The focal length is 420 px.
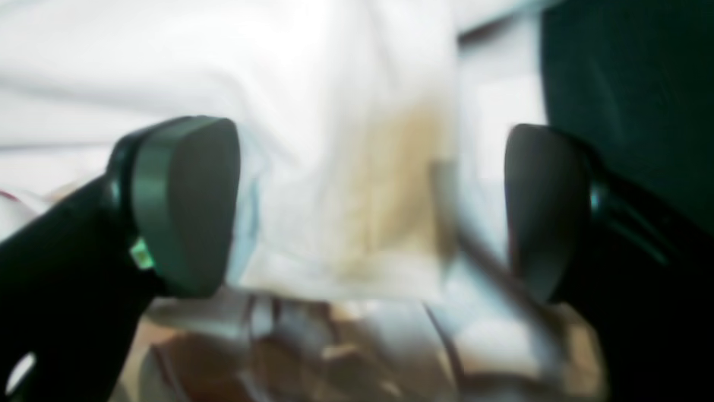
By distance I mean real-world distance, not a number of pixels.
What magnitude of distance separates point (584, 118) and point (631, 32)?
0.081ft

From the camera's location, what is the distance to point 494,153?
0.103 m

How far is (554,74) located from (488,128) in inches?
0.98

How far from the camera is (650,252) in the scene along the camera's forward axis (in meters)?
0.056

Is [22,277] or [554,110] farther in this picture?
[554,110]

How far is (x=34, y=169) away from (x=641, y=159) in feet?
0.548

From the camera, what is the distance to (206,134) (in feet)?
0.253

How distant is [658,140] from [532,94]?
4.2 cm

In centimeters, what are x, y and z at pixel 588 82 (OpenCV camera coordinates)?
(6.4, -3.3, 11.1)

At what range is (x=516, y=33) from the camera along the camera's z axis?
9.9 centimetres

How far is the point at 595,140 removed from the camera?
0.374 feet

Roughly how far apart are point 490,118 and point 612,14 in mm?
45

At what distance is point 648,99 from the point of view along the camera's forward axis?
4.30 inches

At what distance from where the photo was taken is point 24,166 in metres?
0.115

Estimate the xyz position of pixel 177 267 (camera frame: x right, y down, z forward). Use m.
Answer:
(-0.030, 0.011, 0.071)

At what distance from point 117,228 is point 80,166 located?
6.2 centimetres

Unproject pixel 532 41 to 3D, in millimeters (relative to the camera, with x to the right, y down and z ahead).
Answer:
(44, -40, 101)

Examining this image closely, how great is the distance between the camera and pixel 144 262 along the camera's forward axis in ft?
0.230

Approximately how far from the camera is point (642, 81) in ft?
0.356
